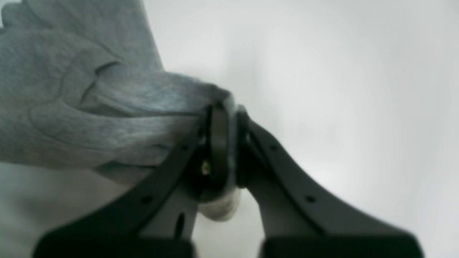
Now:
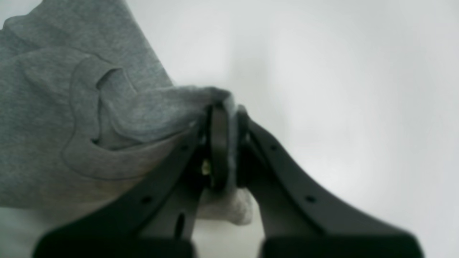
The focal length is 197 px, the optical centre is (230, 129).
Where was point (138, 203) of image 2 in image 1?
on the gripper
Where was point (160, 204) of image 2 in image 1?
on the gripper
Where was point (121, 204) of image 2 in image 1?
on the gripper
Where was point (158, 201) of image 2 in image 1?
on the gripper
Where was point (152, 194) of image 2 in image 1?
on the gripper
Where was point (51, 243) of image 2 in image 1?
on the gripper
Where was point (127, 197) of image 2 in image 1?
on the gripper
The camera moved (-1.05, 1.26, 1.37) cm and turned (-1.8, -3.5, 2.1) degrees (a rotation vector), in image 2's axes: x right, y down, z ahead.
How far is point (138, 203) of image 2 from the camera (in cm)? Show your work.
Same point in image 1: it moves with the camera, so can't triangulate
Depth by eye ≈ 5.7 cm
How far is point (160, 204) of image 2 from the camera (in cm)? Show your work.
Same point in image 1: it moves with the camera, so can't triangulate
Depth by eye ≈ 5.8 cm
